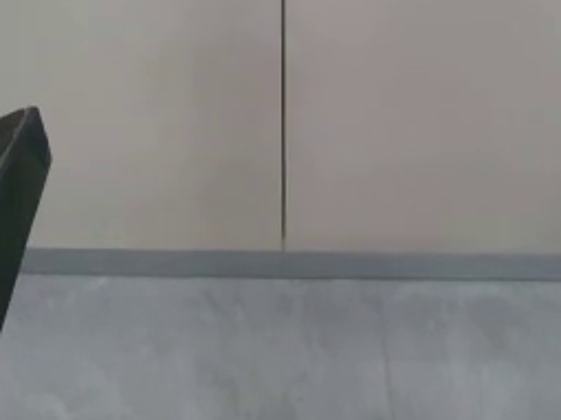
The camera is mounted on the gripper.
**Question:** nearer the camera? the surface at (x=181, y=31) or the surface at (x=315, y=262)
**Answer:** the surface at (x=181, y=31)

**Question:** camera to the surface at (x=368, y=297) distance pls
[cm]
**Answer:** 96.8cm

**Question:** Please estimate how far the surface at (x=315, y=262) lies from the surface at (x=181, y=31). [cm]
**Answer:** 42.1cm

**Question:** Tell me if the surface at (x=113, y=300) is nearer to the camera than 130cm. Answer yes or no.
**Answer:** yes

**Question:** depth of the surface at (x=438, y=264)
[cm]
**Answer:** 95.7cm

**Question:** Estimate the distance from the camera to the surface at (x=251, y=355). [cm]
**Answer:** 91.0cm

